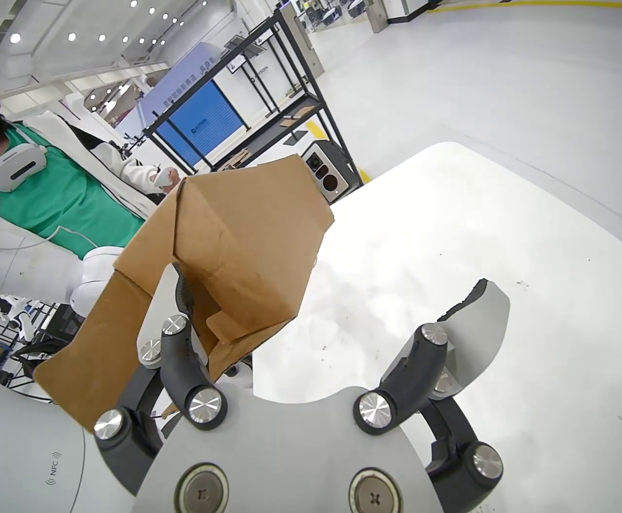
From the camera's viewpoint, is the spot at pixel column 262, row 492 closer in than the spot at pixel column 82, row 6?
yes

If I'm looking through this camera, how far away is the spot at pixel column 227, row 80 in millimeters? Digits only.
3090

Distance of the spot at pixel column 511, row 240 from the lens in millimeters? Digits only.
335

